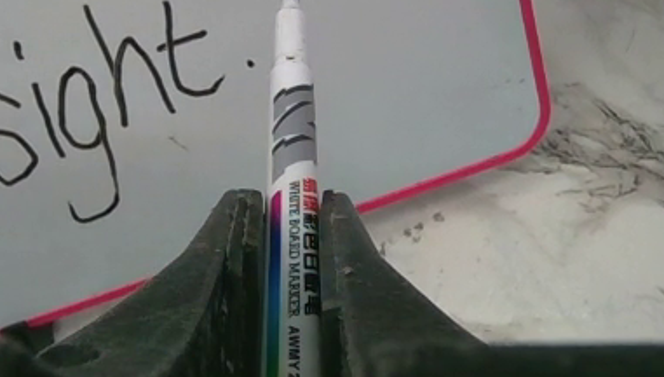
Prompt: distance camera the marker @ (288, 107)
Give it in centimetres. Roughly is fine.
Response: approx. 16 cm

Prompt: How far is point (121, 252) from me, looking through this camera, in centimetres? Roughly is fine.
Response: approx. 38 cm

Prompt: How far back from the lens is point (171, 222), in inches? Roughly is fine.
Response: approx. 15 in

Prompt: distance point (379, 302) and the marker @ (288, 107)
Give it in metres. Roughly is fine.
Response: approx. 0.07 m

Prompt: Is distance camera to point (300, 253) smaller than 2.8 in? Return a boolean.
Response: false

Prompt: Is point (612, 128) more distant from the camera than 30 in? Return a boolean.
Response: false

